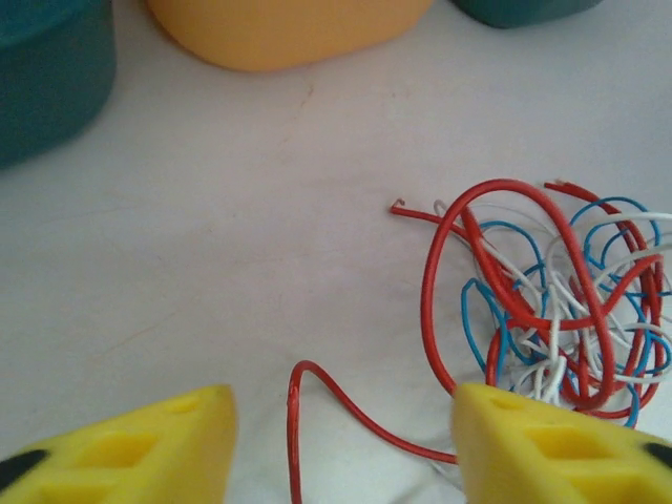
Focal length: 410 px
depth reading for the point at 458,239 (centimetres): 19.2
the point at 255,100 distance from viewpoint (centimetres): 17.8
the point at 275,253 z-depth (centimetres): 16.1
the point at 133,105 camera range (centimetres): 15.9
